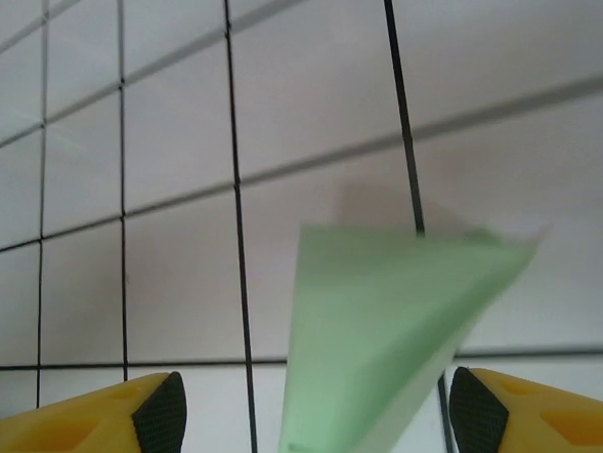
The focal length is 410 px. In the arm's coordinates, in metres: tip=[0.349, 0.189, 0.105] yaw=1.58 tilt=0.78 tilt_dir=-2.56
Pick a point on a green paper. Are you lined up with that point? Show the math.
Green paper: at (387, 302)
Spot straight below the gripper: (421, 352)
Gap right in the image ~ -0.014 m
Gap up in the image ~ 0.022 m
Image right, in the arm's axes = (cos(yaw), sin(yaw)) = (cos(1.58), sin(1.58)) = (-0.009, 1.000)
Image up, in the arm's axes = (-sin(yaw), cos(yaw)) = (-1.000, -0.009)
Move = gap right * image right + gap up * image up = -0.014 * (-0.009, 1.000) + 0.022 * (-1.000, -0.009) = (-0.022, -0.014) m
Target = tip + move = (0.349, 0.189) + (-0.022, -0.014) = (0.327, 0.175) m
Length of the move = sqrt((-0.022)**2 + (-0.014)**2) = 0.026 m
Lined up (within 0.02 m)? 0.026 >= 0.02, so no
